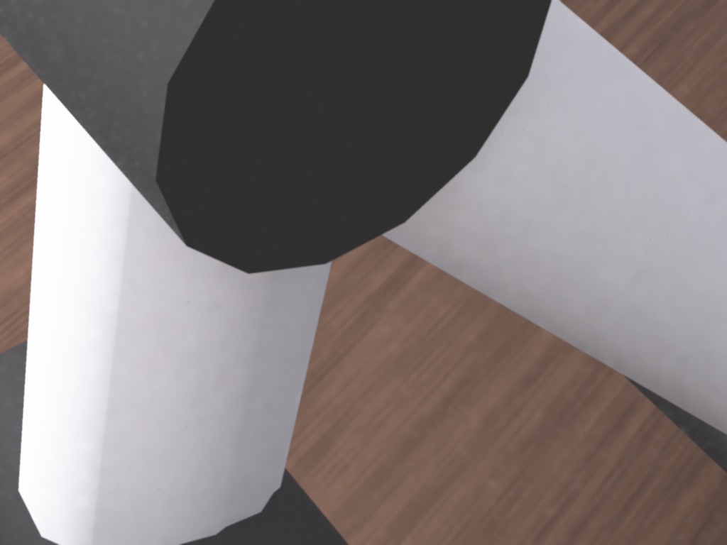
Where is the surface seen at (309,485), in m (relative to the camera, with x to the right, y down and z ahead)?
(-0.022, 0.088, 0.633)

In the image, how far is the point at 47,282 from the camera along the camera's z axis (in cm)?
39.1

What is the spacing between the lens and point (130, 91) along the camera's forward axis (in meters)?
0.300

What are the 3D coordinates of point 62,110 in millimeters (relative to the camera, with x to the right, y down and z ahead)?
(-70, -38, 355)

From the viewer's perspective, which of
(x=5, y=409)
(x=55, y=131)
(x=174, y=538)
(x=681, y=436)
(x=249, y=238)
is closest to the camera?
(x=249, y=238)

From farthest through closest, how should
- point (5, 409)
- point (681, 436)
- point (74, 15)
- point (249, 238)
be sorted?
point (681, 436) > point (5, 409) > point (249, 238) > point (74, 15)

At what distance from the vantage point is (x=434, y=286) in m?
0.708

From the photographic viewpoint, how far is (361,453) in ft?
2.112

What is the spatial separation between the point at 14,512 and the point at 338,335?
0.255 meters

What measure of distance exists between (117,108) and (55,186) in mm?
70

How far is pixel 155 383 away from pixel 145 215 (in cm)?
5.4

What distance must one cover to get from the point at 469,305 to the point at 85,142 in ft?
1.212

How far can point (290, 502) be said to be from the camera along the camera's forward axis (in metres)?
0.461

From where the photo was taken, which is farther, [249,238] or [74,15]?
[249,238]

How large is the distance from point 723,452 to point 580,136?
0.198 metres

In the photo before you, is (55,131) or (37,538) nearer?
(55,131)

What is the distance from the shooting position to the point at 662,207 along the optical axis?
0.417m

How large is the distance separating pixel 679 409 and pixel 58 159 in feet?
0.914

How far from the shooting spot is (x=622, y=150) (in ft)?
1.317

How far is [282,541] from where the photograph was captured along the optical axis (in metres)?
0.441

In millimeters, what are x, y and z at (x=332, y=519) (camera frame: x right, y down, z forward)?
(-13, 101, 622)

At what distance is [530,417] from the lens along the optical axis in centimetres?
65.8
